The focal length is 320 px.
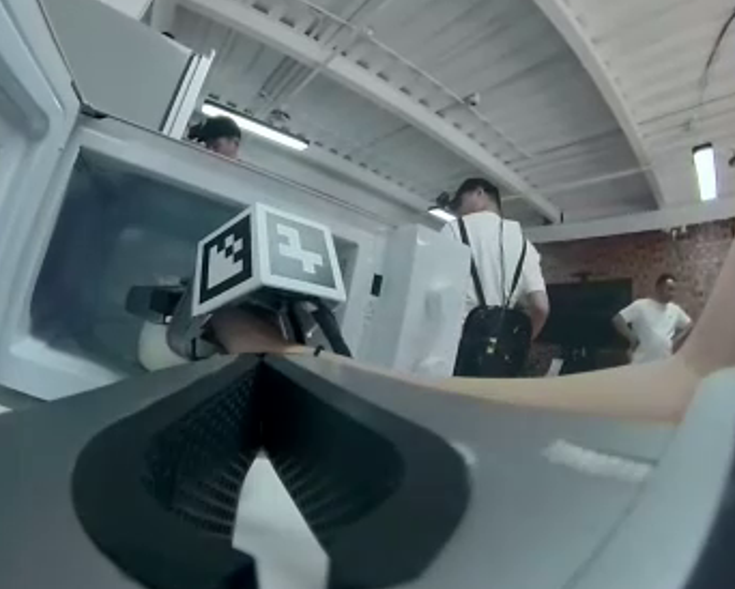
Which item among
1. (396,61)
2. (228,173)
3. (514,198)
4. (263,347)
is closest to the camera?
(263,347)

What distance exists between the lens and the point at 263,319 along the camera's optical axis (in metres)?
0.232

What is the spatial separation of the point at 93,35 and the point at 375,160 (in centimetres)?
381.7

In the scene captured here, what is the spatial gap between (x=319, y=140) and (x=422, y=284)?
385.4 centimetres

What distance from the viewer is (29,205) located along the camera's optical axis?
0.132m

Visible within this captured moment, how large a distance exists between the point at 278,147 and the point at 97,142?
3904 mm

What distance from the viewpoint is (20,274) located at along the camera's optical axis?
0.489 feet

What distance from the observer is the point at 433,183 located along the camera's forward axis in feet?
14.580

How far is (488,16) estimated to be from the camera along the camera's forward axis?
171.6 cm

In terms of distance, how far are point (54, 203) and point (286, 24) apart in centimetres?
265.6

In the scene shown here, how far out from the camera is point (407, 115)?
269.3cm

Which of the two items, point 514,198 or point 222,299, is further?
point 514,198

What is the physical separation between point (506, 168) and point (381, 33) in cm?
232.9

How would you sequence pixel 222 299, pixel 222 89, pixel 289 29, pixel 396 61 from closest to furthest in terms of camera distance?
pixel 222 299, pixel 289 29, pixel 396 61, pixel 222 89

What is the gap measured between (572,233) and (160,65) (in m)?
5.127

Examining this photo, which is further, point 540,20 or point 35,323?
point 540,20

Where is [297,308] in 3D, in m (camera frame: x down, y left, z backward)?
(0.011, 0.047, -0.225)

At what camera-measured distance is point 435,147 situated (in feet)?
11.542

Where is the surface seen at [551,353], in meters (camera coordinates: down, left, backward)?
(0.783, -2.243, -4.077)

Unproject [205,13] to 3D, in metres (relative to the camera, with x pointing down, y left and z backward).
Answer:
(-1.989, 1.068, -1.545)

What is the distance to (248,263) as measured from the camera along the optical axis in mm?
189

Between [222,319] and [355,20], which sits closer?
[222,319]

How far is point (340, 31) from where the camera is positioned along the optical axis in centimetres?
195.4
